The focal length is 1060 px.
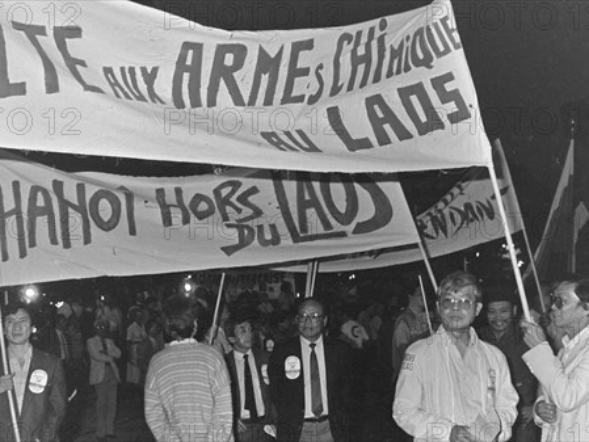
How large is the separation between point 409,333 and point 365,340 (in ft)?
9.38

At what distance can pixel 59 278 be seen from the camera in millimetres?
8684

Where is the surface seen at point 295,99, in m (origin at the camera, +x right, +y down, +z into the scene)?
(0.01, -0.81, 7.07)

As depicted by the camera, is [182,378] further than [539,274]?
No

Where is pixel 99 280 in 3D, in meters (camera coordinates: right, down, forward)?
(-4.43, 1.34, 24.09)

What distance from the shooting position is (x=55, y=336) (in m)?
16.0

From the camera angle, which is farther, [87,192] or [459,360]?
[87,192]

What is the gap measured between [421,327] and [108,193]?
15.9 feet

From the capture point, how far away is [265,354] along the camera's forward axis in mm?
9414

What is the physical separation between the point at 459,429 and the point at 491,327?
403 centimetres

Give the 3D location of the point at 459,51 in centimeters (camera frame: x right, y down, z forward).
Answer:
(107, -110, 690)

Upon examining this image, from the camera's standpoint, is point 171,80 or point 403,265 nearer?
point 171,80

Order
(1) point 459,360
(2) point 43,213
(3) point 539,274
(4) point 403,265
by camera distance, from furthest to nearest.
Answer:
1. (4) point 403,265
2. (3) point 539,274
3. (2) point 43,213
4. (1) point 459,360

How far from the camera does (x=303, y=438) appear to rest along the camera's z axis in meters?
8.31

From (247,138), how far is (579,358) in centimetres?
240

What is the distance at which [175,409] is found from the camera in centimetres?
690

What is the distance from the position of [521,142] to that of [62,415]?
1119 inches

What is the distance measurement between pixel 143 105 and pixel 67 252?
275 centimetres

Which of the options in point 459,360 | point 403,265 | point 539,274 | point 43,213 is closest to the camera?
point 459,360

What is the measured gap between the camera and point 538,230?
26652 millimetres

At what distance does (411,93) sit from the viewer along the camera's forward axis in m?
6.92

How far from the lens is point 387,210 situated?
32.1 ft

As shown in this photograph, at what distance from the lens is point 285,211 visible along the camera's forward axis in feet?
32.5
